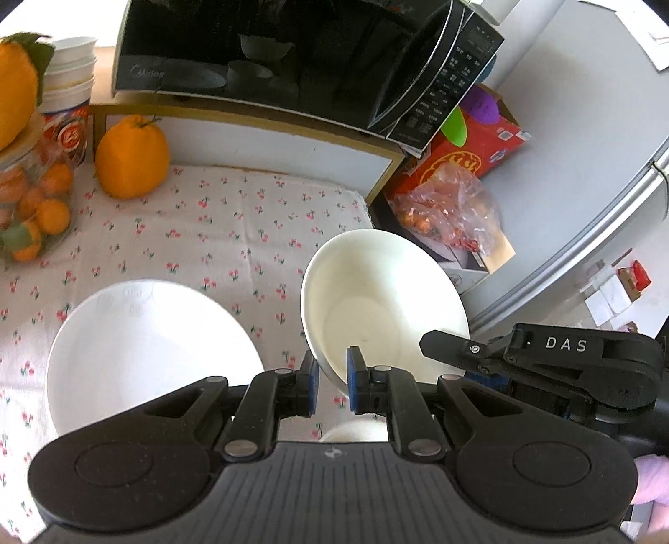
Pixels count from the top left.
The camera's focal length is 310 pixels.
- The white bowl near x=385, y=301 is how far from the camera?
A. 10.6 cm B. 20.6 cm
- B.
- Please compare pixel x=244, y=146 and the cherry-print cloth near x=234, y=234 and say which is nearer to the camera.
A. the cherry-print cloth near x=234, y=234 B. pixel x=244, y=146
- A.
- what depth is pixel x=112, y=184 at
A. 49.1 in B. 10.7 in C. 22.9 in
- B.
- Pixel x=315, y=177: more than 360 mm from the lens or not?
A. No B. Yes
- B.
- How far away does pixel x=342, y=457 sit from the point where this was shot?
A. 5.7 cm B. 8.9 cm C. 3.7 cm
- A.
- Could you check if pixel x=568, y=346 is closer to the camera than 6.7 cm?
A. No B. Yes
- A.
